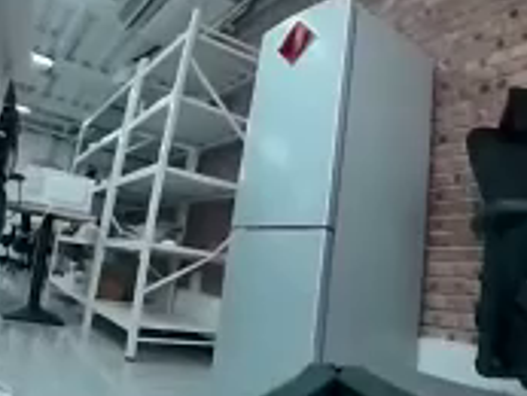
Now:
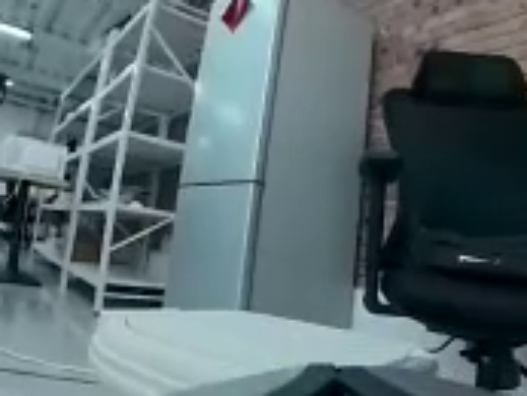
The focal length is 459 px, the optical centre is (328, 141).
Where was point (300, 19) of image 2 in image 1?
[365, 53]
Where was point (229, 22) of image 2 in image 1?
[288, 55]
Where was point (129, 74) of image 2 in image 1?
[164, 106]
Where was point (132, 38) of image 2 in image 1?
[166, 68]
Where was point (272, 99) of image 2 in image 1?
[342, 136]
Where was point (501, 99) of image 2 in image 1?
out of view
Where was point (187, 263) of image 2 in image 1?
[247, 311]
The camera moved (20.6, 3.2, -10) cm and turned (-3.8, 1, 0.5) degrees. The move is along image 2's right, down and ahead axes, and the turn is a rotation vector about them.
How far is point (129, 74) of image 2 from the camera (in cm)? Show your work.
In image 1: (164, 106)
Lens distortion: too large to triangulate
Estimated depth ≈ 258.2 cm
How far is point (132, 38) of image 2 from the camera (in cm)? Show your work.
In image 1: (166, 68)
Lens distortion: too large to triangulate
Estimated depth ≈ 301.1 cm
